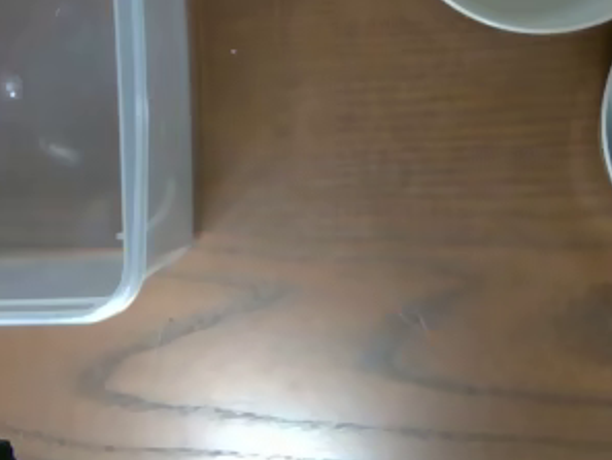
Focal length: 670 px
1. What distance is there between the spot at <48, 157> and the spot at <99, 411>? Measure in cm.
12.4 centimeters
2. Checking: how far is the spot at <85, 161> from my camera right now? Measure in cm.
31.5 centimeters
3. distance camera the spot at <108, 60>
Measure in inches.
12.2 inches
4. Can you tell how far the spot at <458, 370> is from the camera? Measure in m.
0.303 meters
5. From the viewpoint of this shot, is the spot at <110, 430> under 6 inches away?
No
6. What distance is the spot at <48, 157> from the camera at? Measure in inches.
12.5 inches
